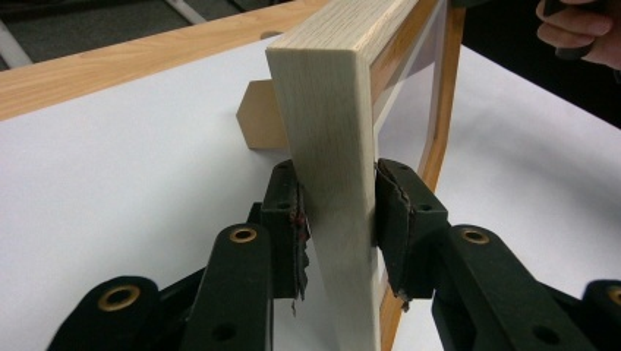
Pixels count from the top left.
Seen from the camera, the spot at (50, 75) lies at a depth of 32.9 cm.
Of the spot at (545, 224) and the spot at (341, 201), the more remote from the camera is the spot at (545, 224).
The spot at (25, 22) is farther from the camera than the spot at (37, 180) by 111.5 cm.
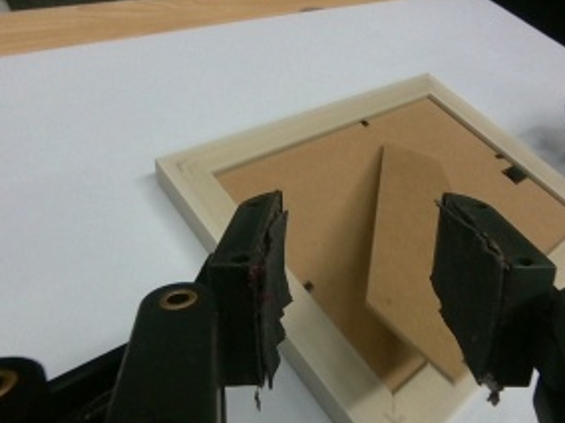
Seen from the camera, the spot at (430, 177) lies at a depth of 26.4 cm.
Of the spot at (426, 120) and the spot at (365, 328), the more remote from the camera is the spot at (426, 120).
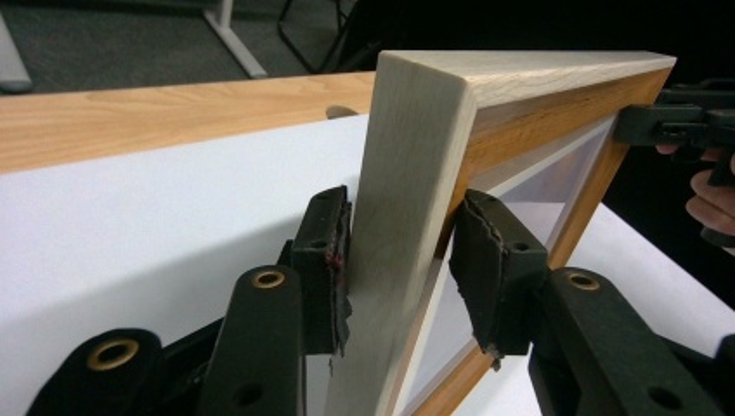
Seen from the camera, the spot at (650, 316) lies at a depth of 37.7 cm.
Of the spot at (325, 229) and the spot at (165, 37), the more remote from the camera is the spot at (165, 37).
